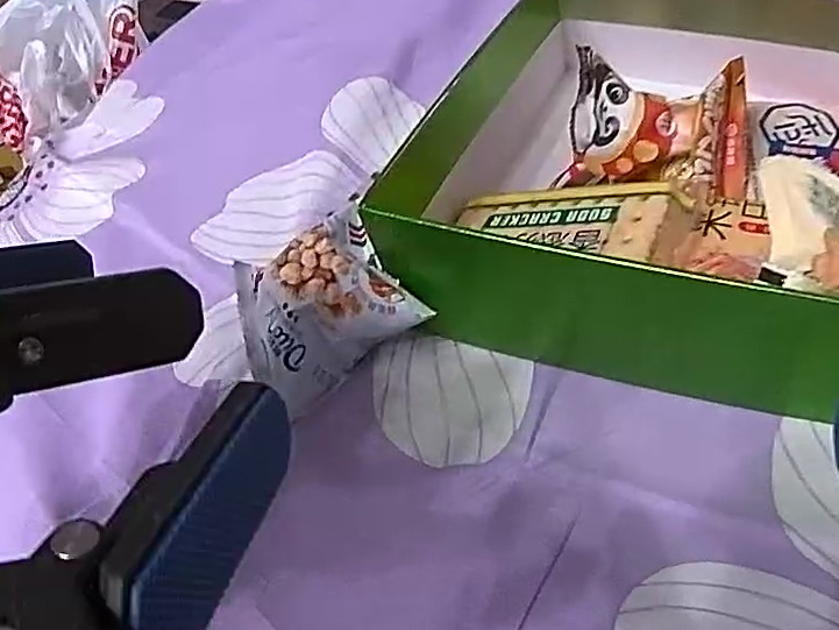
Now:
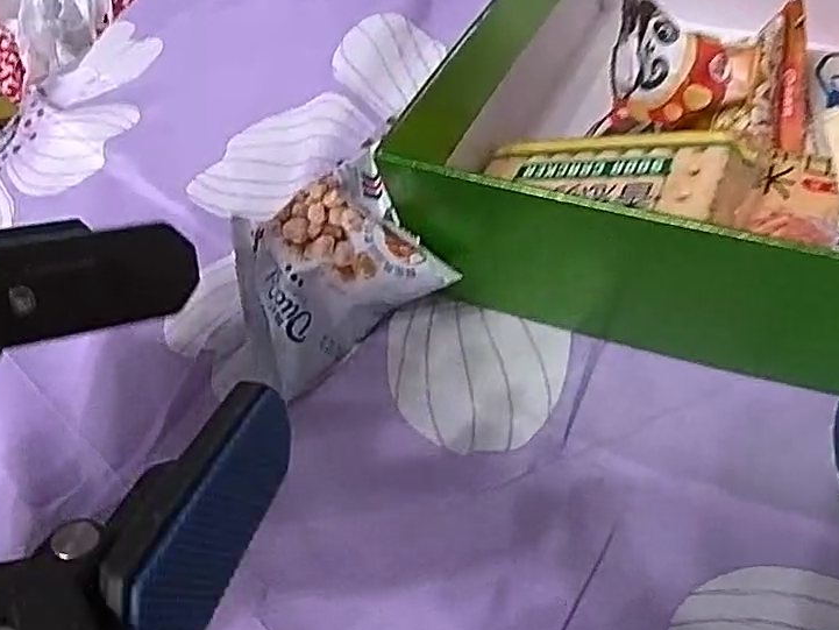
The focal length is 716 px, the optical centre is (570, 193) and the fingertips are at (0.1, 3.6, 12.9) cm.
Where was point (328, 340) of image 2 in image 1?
[320, 370]
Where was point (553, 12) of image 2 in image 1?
[520, 74]
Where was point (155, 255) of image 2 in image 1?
[157, 306]
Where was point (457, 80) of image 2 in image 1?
[434, 138]
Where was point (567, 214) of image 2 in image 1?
[528, 258]
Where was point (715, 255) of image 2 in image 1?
[657, 291]
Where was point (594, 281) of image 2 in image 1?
[552, 316]
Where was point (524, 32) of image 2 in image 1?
[494, 93]
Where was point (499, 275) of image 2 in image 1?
[470, 312]
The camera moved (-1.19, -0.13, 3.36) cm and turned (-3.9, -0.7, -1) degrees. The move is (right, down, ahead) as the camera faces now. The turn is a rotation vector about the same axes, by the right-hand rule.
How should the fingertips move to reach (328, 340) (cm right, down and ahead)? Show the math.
Match in image 1: (320, 370)
Lens distortion: too large to triangulate
Estimated depth ≈ 23.2 cm
Right of the camera ≈ -8.3 cm
Down from the camera ≈ 5.0 cm
From the fingertips = (right, down, depth) − fingertips = (-8.3, 5.0, 23.2) − (0.1, 3.6, 12.9) = (-8.4, 1.4, 10.3) cm
Between the fingers? no
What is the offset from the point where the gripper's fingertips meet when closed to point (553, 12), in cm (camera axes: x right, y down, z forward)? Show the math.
Match in image 1: (520, 74)
Lens distortion: small
With the camera's turn undone = (520, 74) rotated by (3.9, 0.7, 1) degrees = (531, 23)
Parallax in x = 531 − 553 = -22 px
Pixels from centre = 531 − 570 = -39 px
Depth = (focal length × move right − pixels from centre × move ahead) ÷ parallax = (716 × (-1.19) − (-39) × 3.36) ÷ (-22) = (-852.04 − (-131.04)) ÷ (-22) = -721 ÷ (-22) = 32.8 cm
Right of the camera ≈ -0.8 cm
Down from the camera ≈ -8.5 cm
From the fingertips = (right, down, depth) − fingertips = (-0.8, -8.5, 32.8) − (0.1, 3.6, 12.9) = (-0.9, -12.1, 19.9) cm
Between the fingers? no
